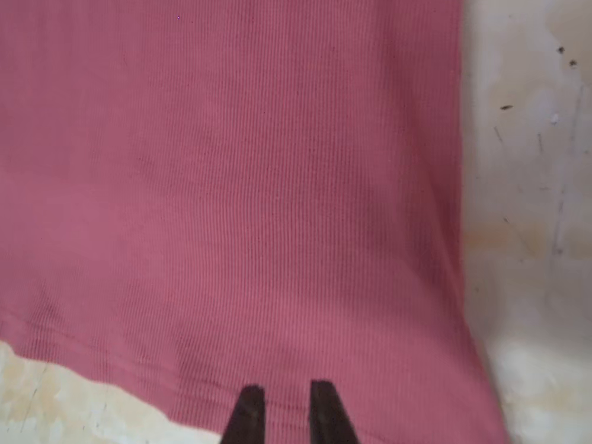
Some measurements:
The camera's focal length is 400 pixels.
**Question:** State whether the hem appears left or right of the gripper.
**Answer:** left

**Question:** How far forward along the gripper's pointing direction does the hem sit relative to the gripper's fingertips?
**Answer:** 8.6 cm

